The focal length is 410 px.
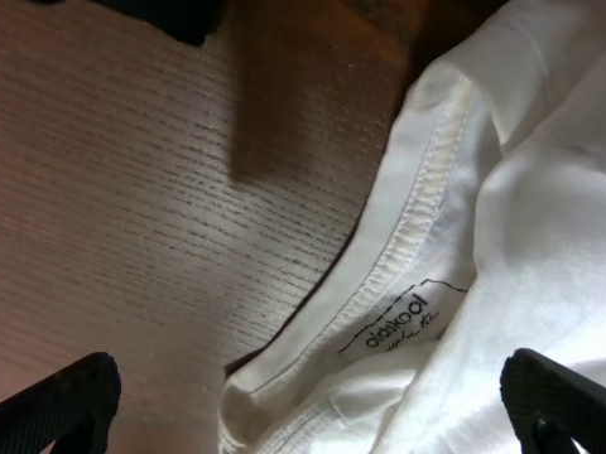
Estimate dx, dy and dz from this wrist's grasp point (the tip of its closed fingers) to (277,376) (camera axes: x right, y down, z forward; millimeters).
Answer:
(-12, 31, 84)

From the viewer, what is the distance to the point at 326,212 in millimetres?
142

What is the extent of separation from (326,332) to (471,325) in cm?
6.3

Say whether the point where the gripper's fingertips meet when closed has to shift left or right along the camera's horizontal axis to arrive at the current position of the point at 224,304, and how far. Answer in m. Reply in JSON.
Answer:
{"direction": "left", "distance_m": 0.032}

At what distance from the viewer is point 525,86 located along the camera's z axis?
3.93 inches

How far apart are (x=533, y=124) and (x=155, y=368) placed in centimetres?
17.4

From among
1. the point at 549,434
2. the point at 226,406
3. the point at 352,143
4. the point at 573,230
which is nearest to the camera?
the point at 549,434

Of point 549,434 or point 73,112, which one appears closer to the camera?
point 549,434

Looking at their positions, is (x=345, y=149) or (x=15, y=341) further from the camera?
(x=15, y=341)

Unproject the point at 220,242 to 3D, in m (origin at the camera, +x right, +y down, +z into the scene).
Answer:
(-0.030, 0.006, 0.152)

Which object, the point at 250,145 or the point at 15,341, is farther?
the point at 15,341

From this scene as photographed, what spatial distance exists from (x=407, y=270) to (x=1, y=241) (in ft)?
0.506

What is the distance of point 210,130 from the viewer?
0.133m

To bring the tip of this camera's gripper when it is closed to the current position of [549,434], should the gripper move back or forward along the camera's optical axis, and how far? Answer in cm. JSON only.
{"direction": "back", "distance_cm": 1.7}

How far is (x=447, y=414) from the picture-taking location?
14.2cm

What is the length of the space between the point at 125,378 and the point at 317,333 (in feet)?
0.309

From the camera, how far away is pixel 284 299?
0.161 metres

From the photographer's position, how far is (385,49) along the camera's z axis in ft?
0.385

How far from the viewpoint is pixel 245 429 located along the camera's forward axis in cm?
17.6

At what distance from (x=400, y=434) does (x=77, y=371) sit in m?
0.117

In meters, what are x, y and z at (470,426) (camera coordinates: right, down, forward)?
(0.062, 0.074, 0.150)

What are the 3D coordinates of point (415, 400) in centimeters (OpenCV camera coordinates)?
(3.8, 5.9, 13.8)

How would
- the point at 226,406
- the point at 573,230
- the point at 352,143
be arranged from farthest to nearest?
the point at 226,406 > the point at 352,143 > the point at 573,230

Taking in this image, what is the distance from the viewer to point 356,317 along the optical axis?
0.158 m

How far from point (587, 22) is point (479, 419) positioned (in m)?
0.131

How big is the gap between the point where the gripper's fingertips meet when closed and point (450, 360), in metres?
0.055

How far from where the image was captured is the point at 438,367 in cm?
12.8
